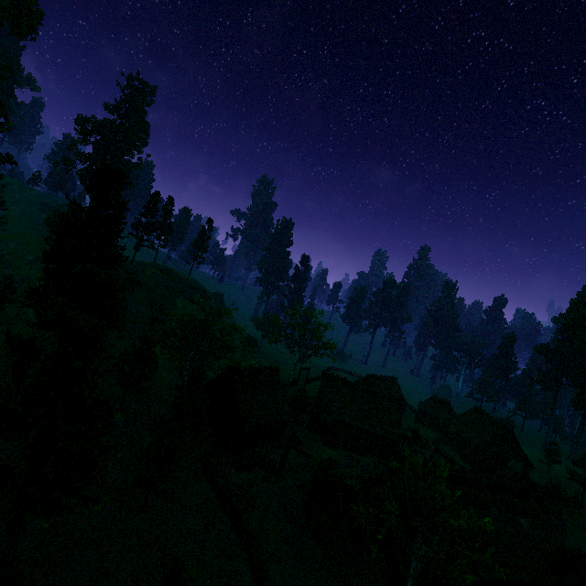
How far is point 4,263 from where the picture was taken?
49.2 metres

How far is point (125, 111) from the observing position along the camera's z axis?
67688 mm

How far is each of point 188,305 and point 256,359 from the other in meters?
20.5

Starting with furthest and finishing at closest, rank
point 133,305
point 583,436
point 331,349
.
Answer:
point 583,436
point 133,305
point 331,349

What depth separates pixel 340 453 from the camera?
126ft

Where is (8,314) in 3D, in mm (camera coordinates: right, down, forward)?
(-38570, 2919, 39750)

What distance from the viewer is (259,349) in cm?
7406

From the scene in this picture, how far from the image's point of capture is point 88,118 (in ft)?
197

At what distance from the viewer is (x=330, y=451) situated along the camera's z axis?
38.0m

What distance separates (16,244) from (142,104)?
4424 centimetres

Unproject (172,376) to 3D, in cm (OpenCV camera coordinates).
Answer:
(-1871, 1302, 4553)

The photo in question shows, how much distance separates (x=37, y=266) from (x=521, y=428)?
113 m

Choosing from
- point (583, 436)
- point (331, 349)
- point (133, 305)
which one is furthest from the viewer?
point (583, 436)

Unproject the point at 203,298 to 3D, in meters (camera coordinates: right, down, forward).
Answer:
(-22.07, 1.47, 72.44)

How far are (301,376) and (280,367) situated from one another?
5.37m

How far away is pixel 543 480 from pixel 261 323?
6134 centimetres

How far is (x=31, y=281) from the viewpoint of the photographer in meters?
49.0

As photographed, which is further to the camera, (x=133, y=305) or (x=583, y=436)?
(x=583, y=436)

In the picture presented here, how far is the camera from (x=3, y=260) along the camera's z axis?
49.6 meters

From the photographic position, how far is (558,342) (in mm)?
71812

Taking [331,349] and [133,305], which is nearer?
[331,349]

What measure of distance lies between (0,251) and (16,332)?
2364cm
